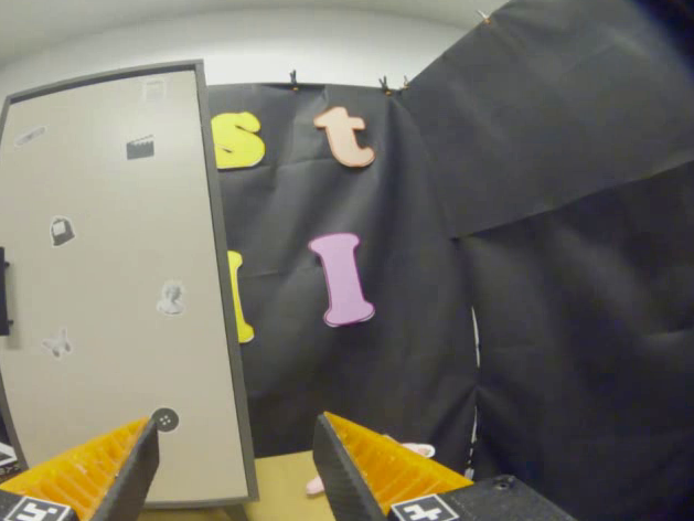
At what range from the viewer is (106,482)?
69 millimetres

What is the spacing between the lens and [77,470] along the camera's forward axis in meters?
0.07

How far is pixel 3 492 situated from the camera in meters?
0.04

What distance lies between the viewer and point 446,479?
0.09 metres

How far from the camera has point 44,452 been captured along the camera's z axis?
244 millimetres

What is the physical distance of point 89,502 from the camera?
0.06 m

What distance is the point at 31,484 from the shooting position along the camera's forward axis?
0.05m

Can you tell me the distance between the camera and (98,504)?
0.183ft
